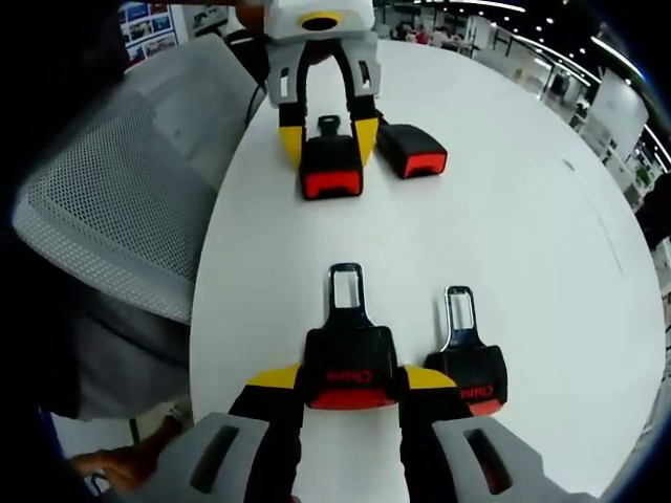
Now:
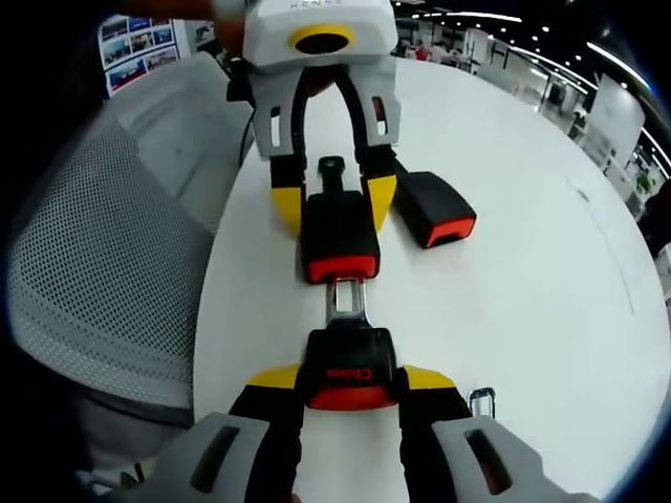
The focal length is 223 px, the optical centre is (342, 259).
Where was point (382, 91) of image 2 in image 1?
[366, 57]
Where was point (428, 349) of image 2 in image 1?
[405, 252]
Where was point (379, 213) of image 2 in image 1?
[364, 147]
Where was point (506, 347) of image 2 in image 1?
[481, 263]
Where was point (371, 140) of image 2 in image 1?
[357, 92]
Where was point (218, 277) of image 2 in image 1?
[228, 202]
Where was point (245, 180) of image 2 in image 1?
[253, 134]
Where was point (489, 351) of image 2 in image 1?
[463, 263]
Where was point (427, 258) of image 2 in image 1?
[404, 187]
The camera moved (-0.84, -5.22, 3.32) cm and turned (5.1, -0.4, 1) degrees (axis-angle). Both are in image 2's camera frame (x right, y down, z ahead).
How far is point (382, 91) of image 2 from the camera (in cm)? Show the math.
In image 1: (366, 57)
Lens distortion: too large to triangulate
Estimated depth: about 11.8 cm
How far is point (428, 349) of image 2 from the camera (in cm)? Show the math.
In image 1: (405, 252)
Lens distortion: too large to triangulate
Estimated depth: about 13.4 cm
